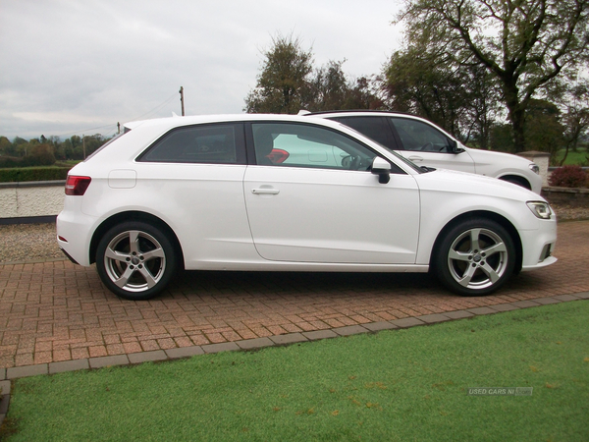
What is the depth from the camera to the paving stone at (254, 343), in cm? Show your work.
Edges: (238, 346), (272, 341)
Physical size across the line of sight ≈ 25.1 cm
Size in the image = √((272 − 238)² + (346 − 341)²) = 34 px
Focal length ≈ 530 px
Depth = focal length × physical size / size in the image = 530 × 25.1 / 34 = 391.3 cm
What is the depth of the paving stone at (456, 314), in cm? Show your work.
Edges: (443, 313), (473, 315)
Physical size across the line of sight ≈ 26.4 cm
Size in the image = √((473 − 443)² + (315 − 313)²) = 30 px
Depth = focal length × physical size / size in the image = 530 × 26.4 / 30 = 466.4 cm
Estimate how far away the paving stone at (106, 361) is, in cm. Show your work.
Edges: (89, 363), (128, 359)
Physical size across the line of sight ≈ 26.4 cm
Size in the image = √((128 − 89)² + (363 − 359)²) = 39 px
Depth = focal length × physical size / size in the image = 530 × 26.4 / 39 = 358.8 cm
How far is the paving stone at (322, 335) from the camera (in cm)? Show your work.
Edges: (305, 336), (335, 333)
Physical size across the line of sight ≈ 23.7 cm
Size in the image = √((335 − 305)² + (336 − 333)²) = 30 px
Depth = focal length × physical size / size in the image = 530 × 23.7 / 30 = 418.7 cm
